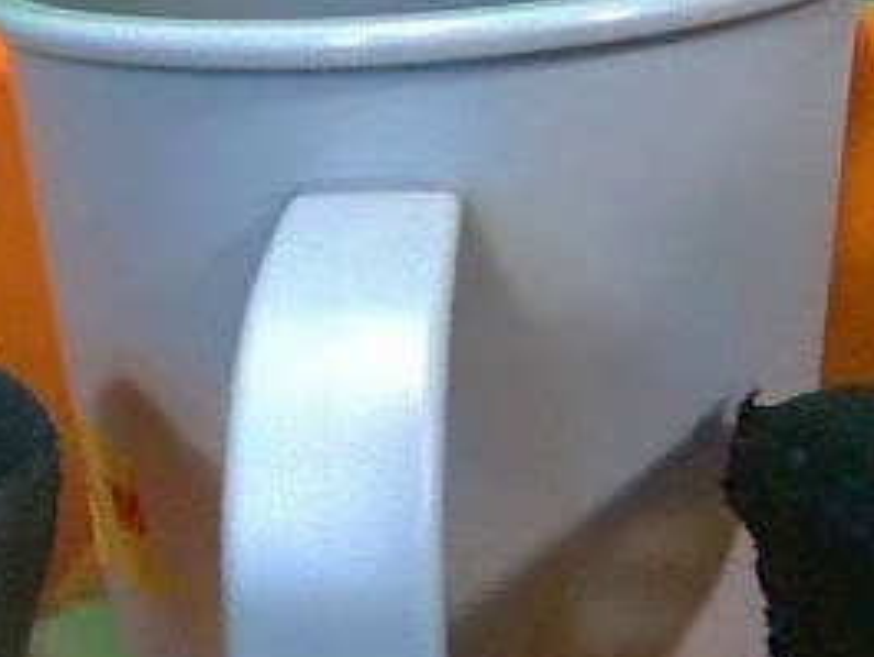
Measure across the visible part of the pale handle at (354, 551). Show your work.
Physical span ≈ 1.3 cm
Endpoints: (221, 555), (442, 550)
Apparent span = sqrt((442 - 221)^2 + (555 - 550)^2) = 221 px
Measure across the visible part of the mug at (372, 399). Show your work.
Physical span ≈ 7.0 cm
Endpoints: (92, 461), (826, 299)
Apparent span = sqrt((826 - 92)^2 + (461 - 299)^2) = 752 px
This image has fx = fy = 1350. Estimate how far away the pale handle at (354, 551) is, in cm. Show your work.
Distance from the camera = focal length * physical span / apparent span = 1350 * 1.3 / 221 = 7.9 cm
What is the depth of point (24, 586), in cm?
9.5
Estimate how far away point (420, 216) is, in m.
0.090
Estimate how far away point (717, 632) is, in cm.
12.0
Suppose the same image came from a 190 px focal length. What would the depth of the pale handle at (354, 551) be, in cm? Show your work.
Distance from the camera = focal length * physical span / apparent span = 190 * 1.3 / 221 = 1.1 cm
